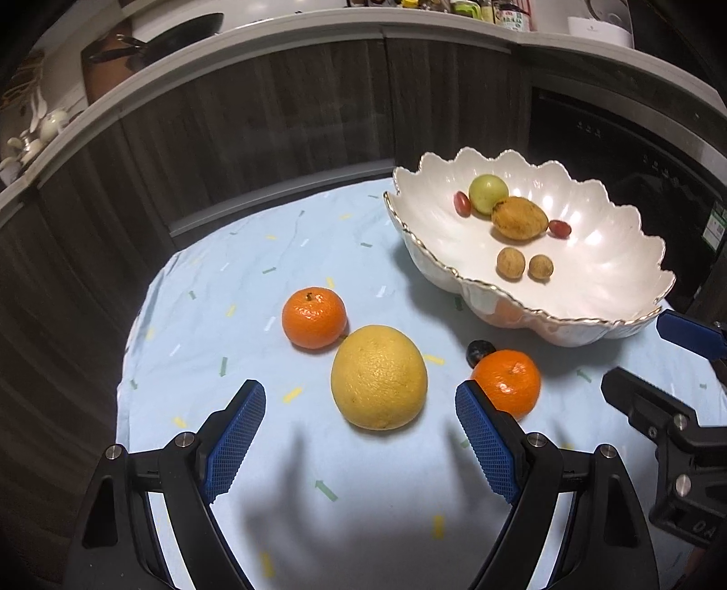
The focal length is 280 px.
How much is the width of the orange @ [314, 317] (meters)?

0.047m

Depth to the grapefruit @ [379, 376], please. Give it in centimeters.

13.2cm

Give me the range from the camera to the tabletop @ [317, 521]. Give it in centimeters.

12.1cm

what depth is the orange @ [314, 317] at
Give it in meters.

0.186m

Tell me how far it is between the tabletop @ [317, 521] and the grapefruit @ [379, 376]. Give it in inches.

3.6in

